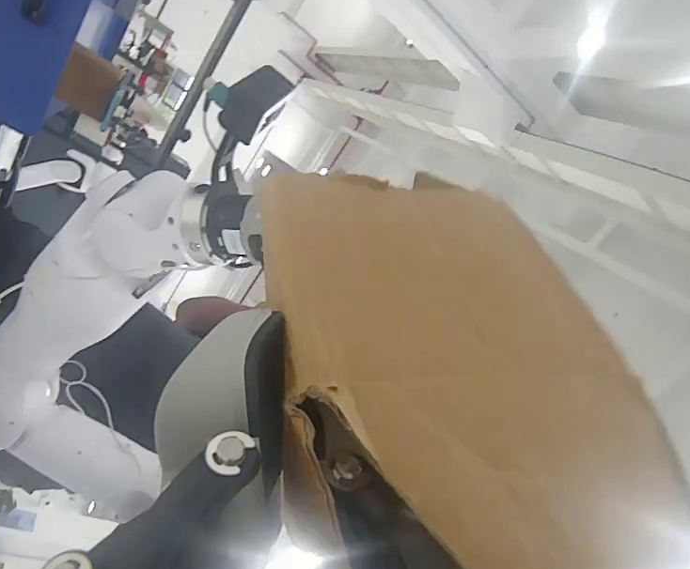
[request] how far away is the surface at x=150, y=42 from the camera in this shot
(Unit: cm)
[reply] 538.3 centimetres
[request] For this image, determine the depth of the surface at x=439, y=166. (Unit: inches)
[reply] 275.5 inches
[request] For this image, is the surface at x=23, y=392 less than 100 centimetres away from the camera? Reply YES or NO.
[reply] YES
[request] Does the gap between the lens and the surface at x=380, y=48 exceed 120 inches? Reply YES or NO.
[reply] YES
